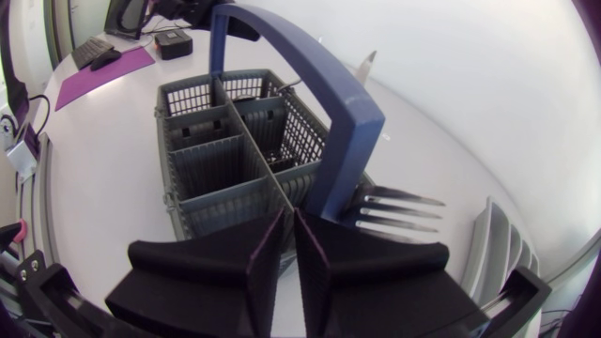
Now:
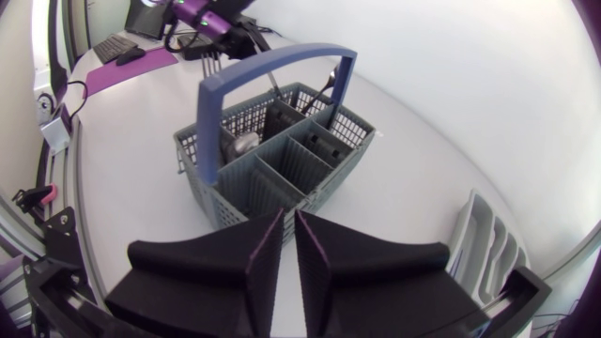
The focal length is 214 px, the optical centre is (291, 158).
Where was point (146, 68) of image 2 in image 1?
[121, 71]
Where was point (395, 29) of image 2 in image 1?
[396, 18]
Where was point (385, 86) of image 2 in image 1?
[385, 81]
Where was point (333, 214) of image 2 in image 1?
hidden
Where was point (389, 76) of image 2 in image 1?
[389, 69]
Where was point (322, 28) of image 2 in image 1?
[314, 19]
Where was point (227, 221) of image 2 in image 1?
hidden
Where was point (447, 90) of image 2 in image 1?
[453, 84]
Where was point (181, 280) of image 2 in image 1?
on the gripper
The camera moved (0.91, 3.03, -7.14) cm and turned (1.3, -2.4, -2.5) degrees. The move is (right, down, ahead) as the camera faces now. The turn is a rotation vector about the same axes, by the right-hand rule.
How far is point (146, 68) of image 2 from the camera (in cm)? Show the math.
Match in image 1: (121, 71)
Lens distortion: too large to triangulate
Depth by eye ≈ 52.9 cm
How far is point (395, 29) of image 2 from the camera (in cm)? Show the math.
Match in image 1: (396, 18)
Lens distortion: too large to triangulate
Depth by eye ≈ 56.3 cm
